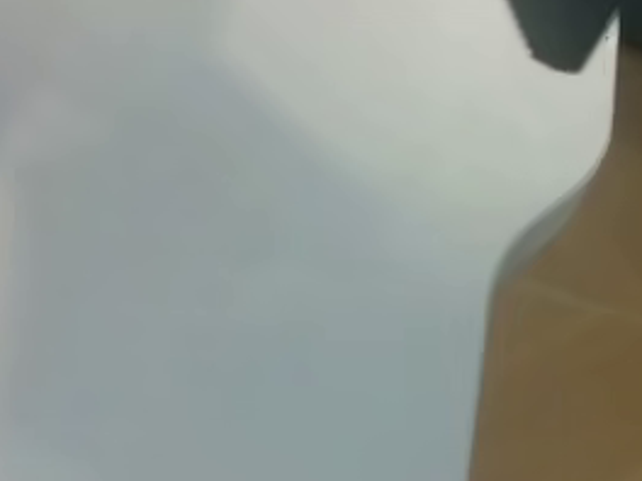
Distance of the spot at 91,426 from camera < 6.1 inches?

No.

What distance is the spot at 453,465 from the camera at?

10.5 inches.

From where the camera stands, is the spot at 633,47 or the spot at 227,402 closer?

The spot at 227,402.

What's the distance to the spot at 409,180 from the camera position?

11.9 inches.

